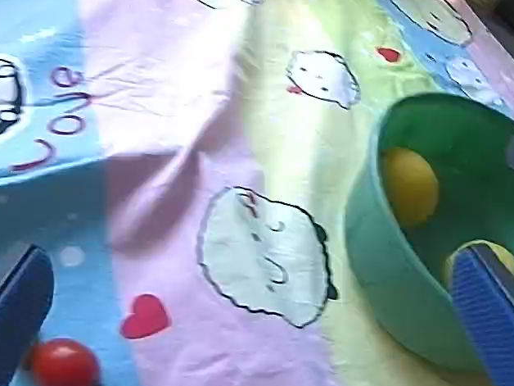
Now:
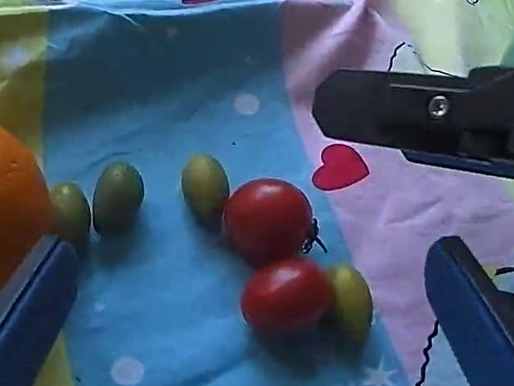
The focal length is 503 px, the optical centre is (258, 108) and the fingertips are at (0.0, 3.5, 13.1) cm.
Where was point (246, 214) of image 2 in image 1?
[45, 368]
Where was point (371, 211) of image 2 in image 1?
[167, 360]
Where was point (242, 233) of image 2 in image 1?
[44, 380]
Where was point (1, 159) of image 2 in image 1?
out of view
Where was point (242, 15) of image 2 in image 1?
[66, 177]
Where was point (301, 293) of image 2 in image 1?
out of view
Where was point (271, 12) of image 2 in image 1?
[93, 170]
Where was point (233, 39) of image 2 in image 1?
[58, 199]
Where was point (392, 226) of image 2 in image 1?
[184, 374]
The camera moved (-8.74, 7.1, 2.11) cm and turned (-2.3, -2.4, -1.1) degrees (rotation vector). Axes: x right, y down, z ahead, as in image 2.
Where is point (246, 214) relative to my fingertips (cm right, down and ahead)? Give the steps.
In image 1: (45, 368)
Lens distortion: too large to triangulate
Depth by eye: about 17.8 cm
Right of the camera = (x - centre x) * depth / focal length = (246 - 258) * 17.8 / 503 = -0.4 cm
Down from the camera = (y - centre y) * depth / focal length = (214 - 108) * 17.8 / 503 = 3.8 cm
Offset = (right, down, depth) - fingertips = (-0.4, 3.8, 17.8) - (0.0, 3.5, 13.1) = (-0.4, 0.3, 4.7) cm
Between the fingers? no
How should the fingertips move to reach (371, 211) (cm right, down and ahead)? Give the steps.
In image 1: (167, 360)
Lens distortion: too large to triangulate
Depth by eye: about 21.2 cm
Right of the camera: about 4.9 cm
Down from the camera: about 4.5 cm
Offset = (right, down, depth) - fingertips = (4.9, 4.5, 21.2) - (0.0, 3.5, 13.1) = (4.9, 1.0, 8.1) cm
Between the fingers? no
